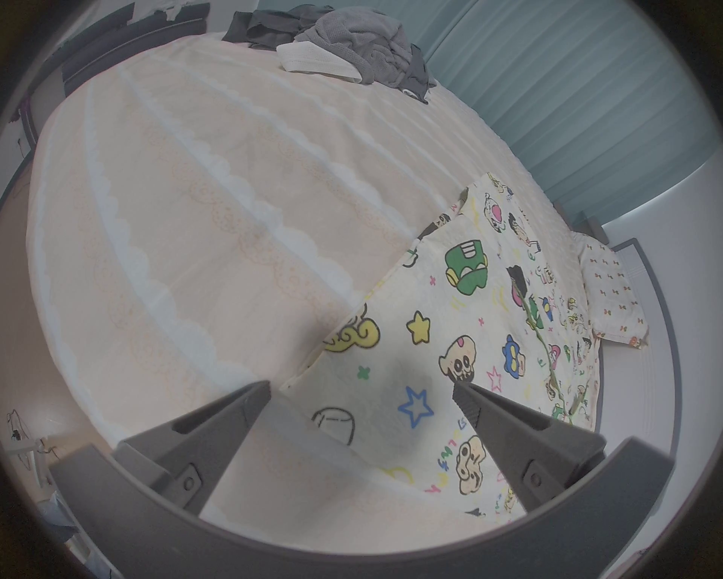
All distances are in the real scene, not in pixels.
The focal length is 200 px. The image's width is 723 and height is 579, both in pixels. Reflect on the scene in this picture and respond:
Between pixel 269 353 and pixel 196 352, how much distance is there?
36mm

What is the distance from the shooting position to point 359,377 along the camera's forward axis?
100 millimetres

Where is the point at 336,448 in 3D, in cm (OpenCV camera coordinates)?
(-1.2, 8.2, 8.4)

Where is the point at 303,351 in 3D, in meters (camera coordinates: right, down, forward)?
(-0.029, 0.031, 0.094)

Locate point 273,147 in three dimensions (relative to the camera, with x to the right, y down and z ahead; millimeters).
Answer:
(-70, -114, 127)

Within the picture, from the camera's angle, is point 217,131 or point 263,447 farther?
point 217,131

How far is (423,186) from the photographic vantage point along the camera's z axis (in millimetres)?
186

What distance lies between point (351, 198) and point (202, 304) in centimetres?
12.0

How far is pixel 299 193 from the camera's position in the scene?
12.3cm

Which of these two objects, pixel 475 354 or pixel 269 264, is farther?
pixel 475 354

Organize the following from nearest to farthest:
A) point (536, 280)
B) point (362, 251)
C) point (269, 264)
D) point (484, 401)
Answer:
1. point (484, 401)
2. point (269, 264)
3. point (362, 251)
4. point (536, 280)

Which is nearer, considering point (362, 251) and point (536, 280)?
point (362, 251)

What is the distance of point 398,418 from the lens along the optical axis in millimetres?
101

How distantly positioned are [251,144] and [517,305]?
31.1 centimetres

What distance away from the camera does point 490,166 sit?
1.162ft

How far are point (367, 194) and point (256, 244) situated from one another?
9.5cm

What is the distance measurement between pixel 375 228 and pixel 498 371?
0.167 m

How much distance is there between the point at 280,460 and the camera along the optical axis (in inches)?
2.84

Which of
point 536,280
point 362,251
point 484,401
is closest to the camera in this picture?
point 484,401

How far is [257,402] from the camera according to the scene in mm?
73

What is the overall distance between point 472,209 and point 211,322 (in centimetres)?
27.0

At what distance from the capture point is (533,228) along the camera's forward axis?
1.128 feet

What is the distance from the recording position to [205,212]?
0.303 ft
